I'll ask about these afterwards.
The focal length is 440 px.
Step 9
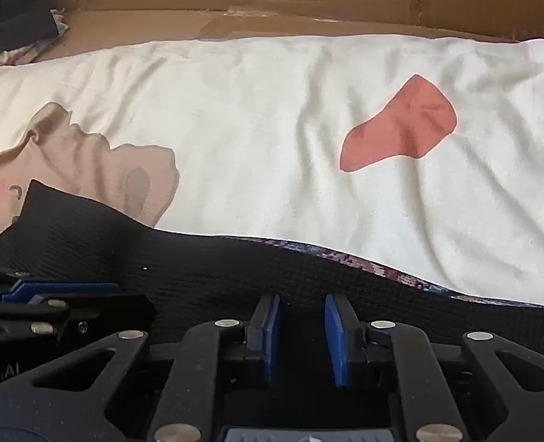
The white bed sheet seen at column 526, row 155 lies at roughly 7.9 inches from the camera.
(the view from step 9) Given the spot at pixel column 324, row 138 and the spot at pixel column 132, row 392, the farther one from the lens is the spot at pixel column 324, row 138.
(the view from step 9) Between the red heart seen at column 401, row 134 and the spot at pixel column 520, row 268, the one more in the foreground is the spot at pixel column 520, row 268.
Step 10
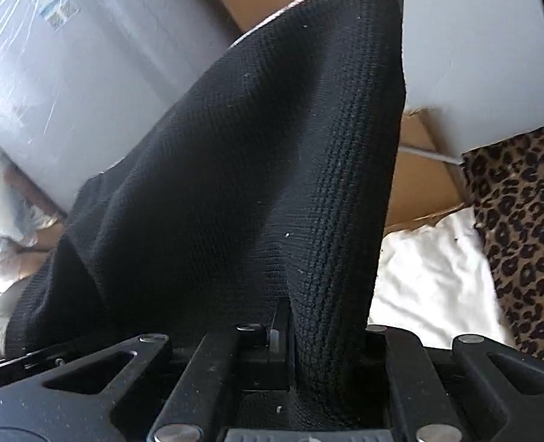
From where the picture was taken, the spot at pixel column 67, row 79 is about 26.6 inches away.
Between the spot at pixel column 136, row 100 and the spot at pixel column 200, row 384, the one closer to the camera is the spot at pixel column 200, row 384.
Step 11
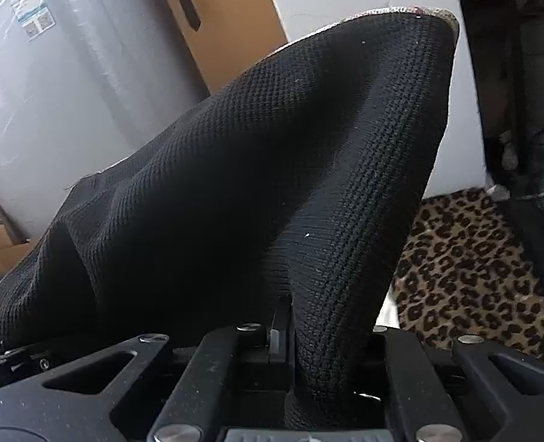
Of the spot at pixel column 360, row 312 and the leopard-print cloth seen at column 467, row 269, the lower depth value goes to the spot at pixel column 360, row 312.
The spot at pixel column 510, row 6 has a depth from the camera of 23.1 inches.
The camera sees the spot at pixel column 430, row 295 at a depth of 22.8 inches.
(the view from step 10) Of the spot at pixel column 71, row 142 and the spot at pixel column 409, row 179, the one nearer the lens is the spot at pixel column 409, row 179.
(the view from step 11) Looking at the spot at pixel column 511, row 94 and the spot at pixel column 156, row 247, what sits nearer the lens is the spot at pixel column 156, row 247.
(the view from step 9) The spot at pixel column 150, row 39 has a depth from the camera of 17.4 inches.
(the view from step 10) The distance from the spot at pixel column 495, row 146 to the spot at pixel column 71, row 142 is 28.8 inches.
